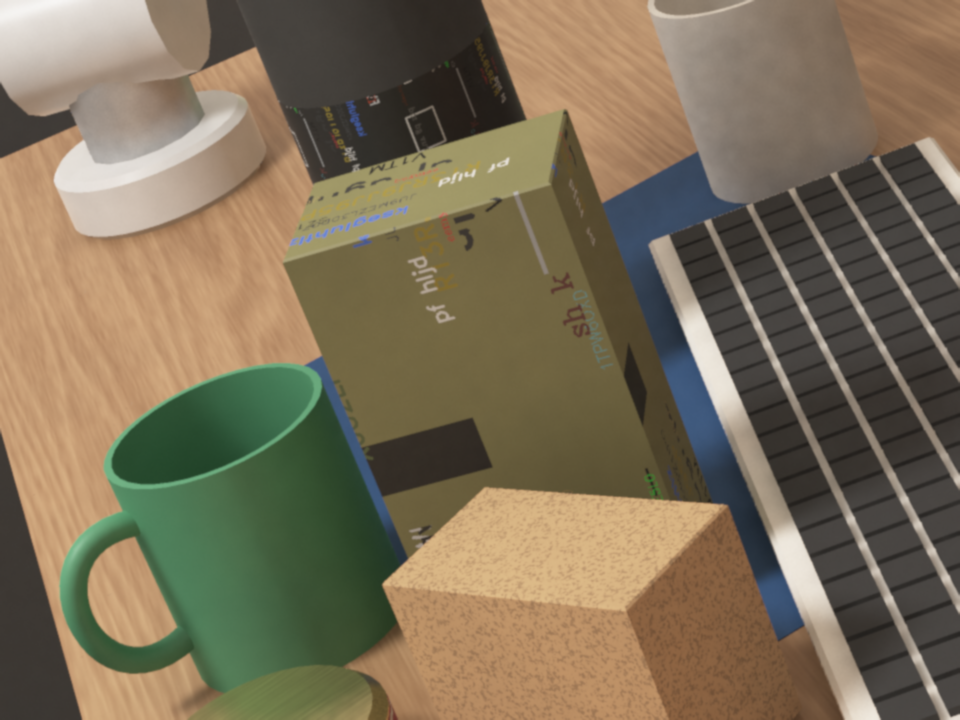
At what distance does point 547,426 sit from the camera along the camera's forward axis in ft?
3.06

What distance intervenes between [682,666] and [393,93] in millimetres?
308

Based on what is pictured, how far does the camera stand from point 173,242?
57.92 inches

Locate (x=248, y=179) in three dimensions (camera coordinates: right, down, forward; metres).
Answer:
(-0.124, -0.097, 1.514)

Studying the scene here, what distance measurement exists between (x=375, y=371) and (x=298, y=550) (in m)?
0.09

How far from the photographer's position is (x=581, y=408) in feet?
3.04

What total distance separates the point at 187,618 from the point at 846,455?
0.24 metres

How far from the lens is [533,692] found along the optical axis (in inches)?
34.06

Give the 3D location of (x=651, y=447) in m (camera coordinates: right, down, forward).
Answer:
(0.057, 0.029, 0.933)

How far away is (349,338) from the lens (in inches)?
36.43

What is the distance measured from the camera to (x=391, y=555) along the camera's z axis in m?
1.03

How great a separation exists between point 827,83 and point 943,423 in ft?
0.94

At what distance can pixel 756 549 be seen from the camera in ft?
3.21

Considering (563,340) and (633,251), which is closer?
(563,340)

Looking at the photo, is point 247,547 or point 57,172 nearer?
point 247,547

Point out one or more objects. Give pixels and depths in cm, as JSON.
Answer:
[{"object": "mug", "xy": [242, 532], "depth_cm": 98.1}]

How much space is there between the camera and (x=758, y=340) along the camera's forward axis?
3.557 feet

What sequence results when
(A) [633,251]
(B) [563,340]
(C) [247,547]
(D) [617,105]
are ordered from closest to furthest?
(B) [563,340] < (C) [247,547] < (A) [633,251] < (D) [617,105]
